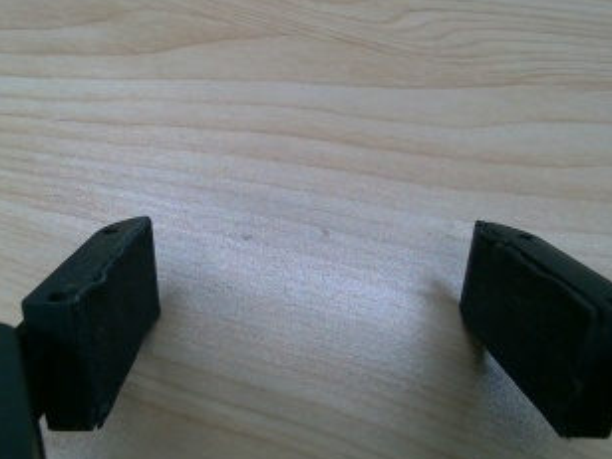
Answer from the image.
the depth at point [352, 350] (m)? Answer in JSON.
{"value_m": 0.099}
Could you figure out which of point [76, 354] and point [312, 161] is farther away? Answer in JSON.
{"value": "point [312, 161]"}
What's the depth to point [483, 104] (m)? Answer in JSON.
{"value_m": 0.139}
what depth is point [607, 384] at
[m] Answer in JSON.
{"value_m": 0.066}
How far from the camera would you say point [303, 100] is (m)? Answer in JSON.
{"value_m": 0.135}
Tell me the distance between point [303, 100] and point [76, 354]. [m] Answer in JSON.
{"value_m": 0.100}
